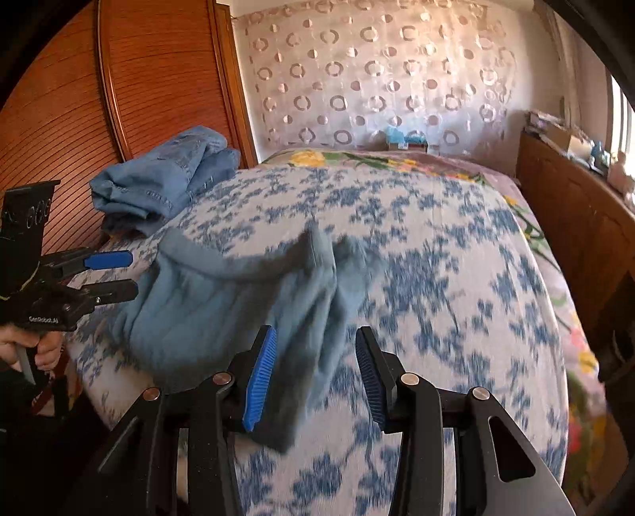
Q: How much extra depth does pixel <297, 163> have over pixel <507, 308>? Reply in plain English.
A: Taking pixel <507, 308> as the reference, pixel <297, 163> is farther away by 1089 mm.
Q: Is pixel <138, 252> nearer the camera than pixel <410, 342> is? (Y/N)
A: N.
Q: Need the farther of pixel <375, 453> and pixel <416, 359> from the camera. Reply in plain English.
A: Given pixel <375, 453> and pixel <416, 359>, the farther one from the lens is pixel <416, 359>.
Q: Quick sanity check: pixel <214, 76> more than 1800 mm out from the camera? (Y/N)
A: N.
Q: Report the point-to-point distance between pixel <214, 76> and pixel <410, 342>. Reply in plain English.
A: Pixel <214, 76> and pixel <410, 342> sit about 1511 mm from each other.
